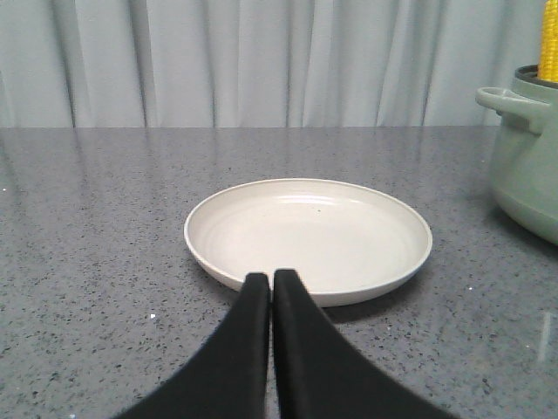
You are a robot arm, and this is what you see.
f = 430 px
Query: Q: how far are the fingertips from the white plate at (353, 242) in millimetres? Roughly is fine. Leave out the unit.
Result: 256
Query: How far is the pot at (524, 165) laterally from where the fingertips are in millimetres? Roughly is fine.
Result: right: 216
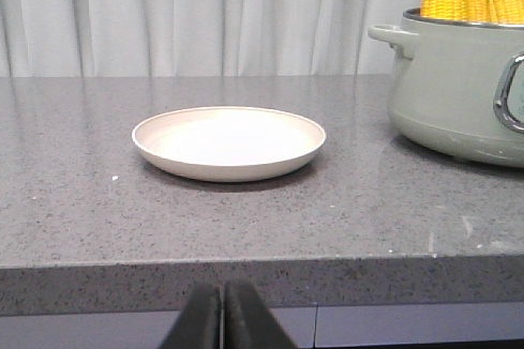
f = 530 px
Query: Q: how far are the fingertips from the pot at (482, 91) in millimetres? Roughly is fine. Leave out the unit.
Result: 435
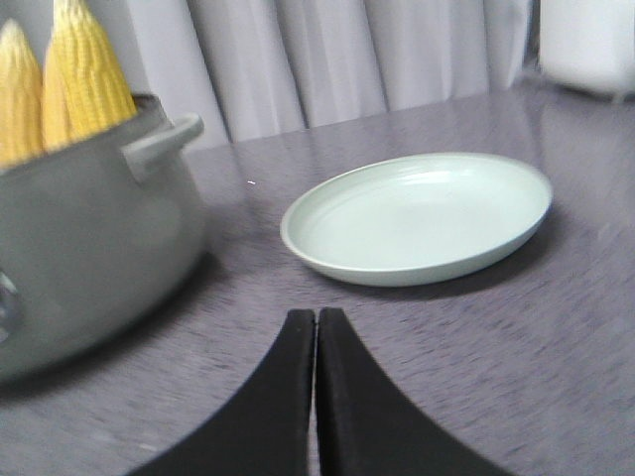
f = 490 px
Query: Q: how far are the fingertips from the pot at (102, 223) in millimetres? Roughly is fine. Leave out the unit.
Result: 230
